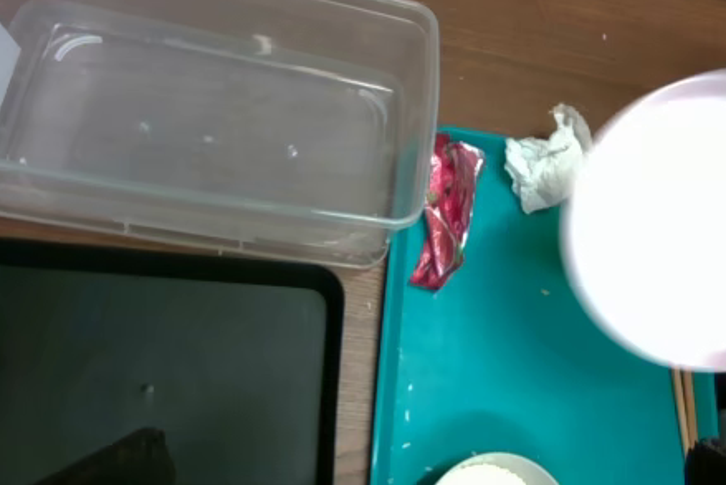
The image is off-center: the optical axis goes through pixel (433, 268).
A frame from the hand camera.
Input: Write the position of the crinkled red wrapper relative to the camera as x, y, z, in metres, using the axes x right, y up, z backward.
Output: (0.022, 0.092, -0.466)
